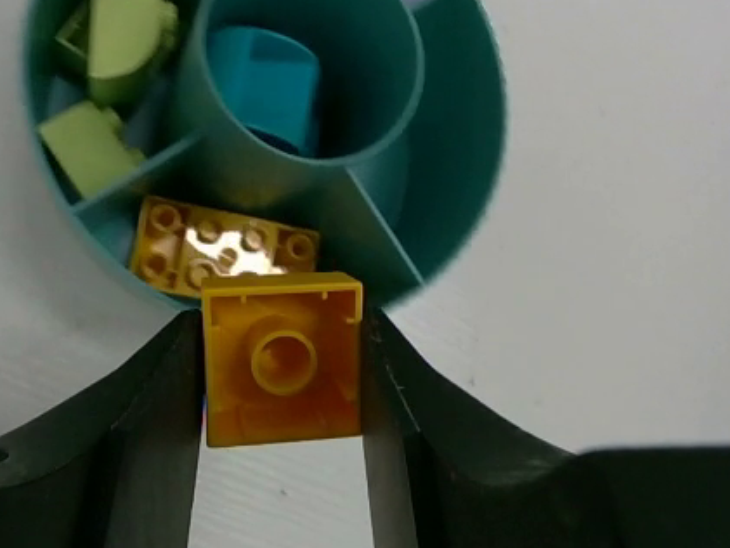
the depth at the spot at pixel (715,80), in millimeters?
400
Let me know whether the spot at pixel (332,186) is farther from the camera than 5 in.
yes
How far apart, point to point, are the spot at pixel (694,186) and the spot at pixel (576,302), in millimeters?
105
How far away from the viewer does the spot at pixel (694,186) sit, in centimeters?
38.7
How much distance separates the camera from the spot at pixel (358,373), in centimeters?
14.0
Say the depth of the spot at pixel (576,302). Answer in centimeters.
35.0
